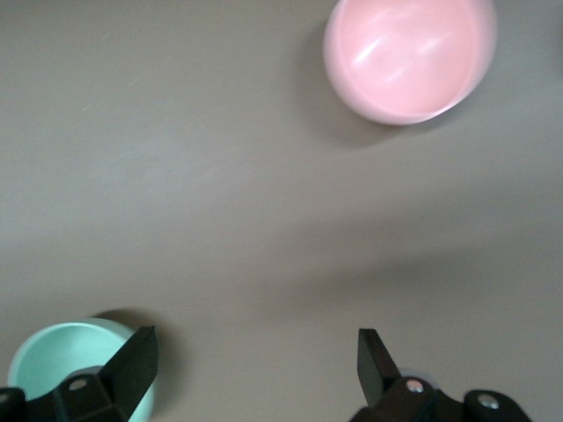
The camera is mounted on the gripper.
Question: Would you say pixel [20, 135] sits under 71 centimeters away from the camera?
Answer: Yes

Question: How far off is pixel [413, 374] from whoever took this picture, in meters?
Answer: Approx. 0.370 meters

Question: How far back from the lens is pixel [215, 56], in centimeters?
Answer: Approx. 35.2 centimeters

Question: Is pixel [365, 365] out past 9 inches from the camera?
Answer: No

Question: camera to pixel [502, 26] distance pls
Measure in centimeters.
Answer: Approx. 34.2 centimeters

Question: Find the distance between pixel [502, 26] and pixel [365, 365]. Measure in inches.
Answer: Approx. 14.8 inches

